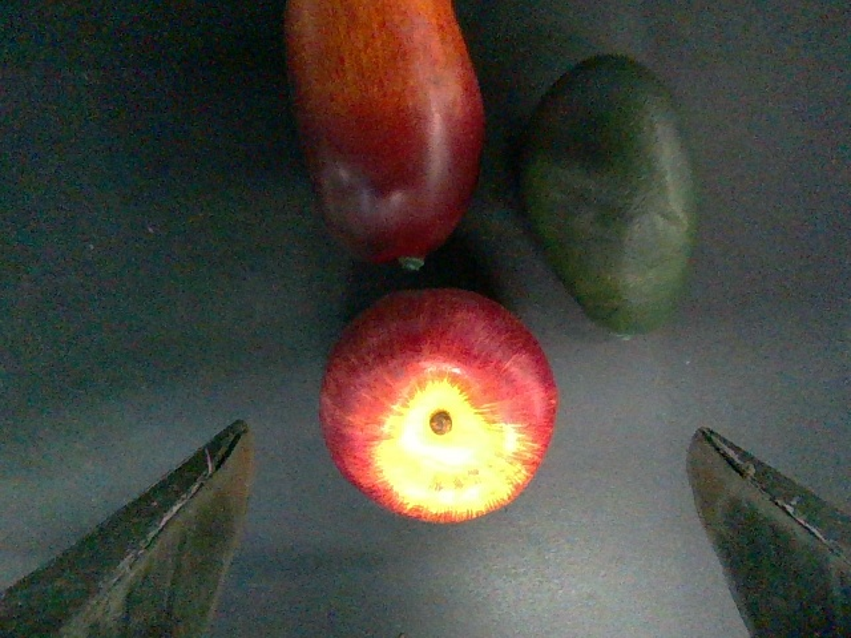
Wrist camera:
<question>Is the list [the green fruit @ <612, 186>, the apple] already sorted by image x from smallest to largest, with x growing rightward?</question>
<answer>no</answer>
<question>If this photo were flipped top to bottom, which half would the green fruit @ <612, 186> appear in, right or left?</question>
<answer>right</answer>
